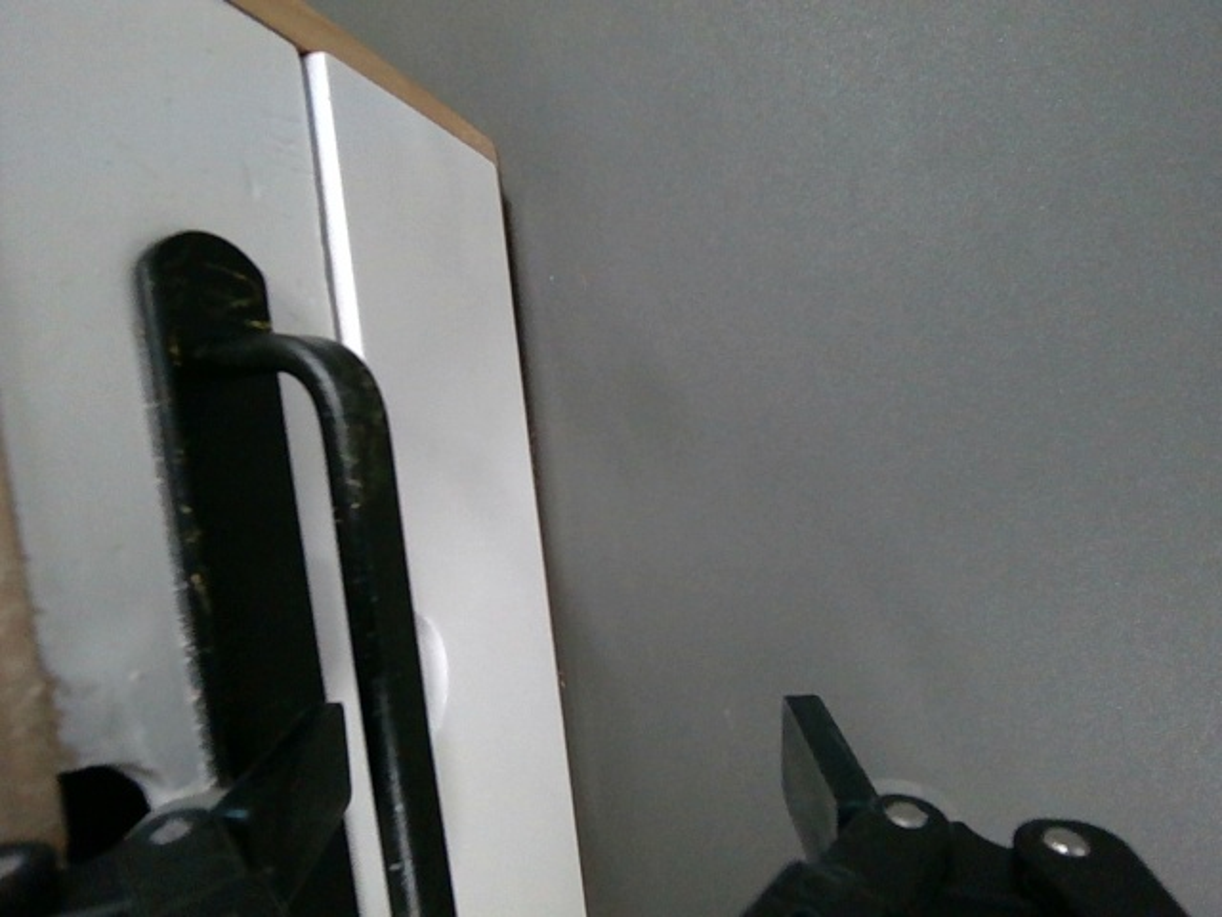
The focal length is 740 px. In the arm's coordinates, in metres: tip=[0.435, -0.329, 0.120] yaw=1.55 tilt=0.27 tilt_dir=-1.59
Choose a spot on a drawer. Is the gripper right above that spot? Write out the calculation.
Drawer: pixel (457, 478)
Where the gripper would land: (678, 598)
Offset right in the picture ~ -0.056 m
Offset up in the picture ~ 0.054 m
Picture right, in the arm's axes = (cos(yaw), sin(yaw)) = (cos(1.55), sin(1.55)) = (0.021, 1.000)
Picture up, in the arm's axes = (-sin(yaw), cos(yaw)) = (-1.000, 0.021)
Move = offset right * picture right + offset up * picture up = -0.056 * (0.021, 1.000) + 0.054 * (-1.000, 0.021) = (-0.055, -0.055) m
Target = tip + move = (0.435, -0.329) + (-0.055, -0.055) = (0.380, -0.384) m
Length of the move = sqrt((-0.055)**2 + (-0.055)**2) = 0.078 m
Lined up (within 0.02 m)? 0.078 >= 0.02, so no
